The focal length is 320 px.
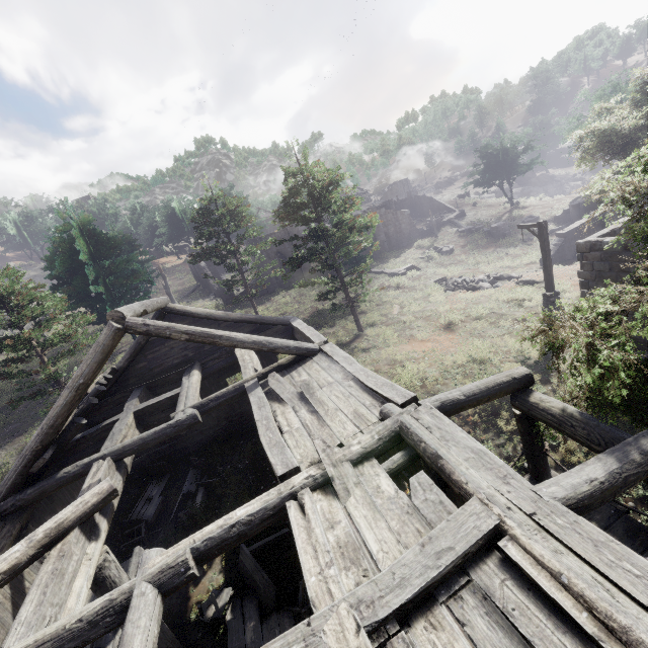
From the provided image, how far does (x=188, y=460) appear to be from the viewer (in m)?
13.6

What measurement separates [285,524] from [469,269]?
85.9 ft

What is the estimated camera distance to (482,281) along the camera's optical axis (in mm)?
23484

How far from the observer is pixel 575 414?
5.49 metres

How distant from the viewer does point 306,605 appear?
744 centimetres

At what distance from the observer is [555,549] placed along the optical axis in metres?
3.14

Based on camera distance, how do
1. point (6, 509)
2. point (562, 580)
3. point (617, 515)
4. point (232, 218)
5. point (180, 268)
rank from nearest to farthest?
point (562, 580)
point (617, 515)
point (6, 509)
point (232, 218)
point (180, 268)

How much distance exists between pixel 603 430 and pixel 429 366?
966 centimetres

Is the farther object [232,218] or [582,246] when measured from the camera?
[232,218]

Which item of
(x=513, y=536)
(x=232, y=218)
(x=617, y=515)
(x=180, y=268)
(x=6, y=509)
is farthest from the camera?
(x=180, y=268)

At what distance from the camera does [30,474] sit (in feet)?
25.9

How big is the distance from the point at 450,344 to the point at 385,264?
2247 centimetres

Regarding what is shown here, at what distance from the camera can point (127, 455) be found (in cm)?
838

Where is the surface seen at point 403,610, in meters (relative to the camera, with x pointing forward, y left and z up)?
(3.22, -0.79, -2.85)

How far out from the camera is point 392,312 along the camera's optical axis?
2259cm

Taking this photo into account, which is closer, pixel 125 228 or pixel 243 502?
pixel 243 502

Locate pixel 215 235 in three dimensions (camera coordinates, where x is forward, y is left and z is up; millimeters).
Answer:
(23328, 7837, 6379)

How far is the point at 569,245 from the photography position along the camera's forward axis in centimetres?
2605

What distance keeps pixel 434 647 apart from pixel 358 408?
3.79 m

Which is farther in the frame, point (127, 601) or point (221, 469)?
point (221, 469)

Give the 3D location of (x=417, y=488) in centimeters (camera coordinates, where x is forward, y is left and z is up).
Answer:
(444, -128, -225)

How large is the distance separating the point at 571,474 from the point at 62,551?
7.92m

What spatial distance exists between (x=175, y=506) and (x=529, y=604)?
1189cm
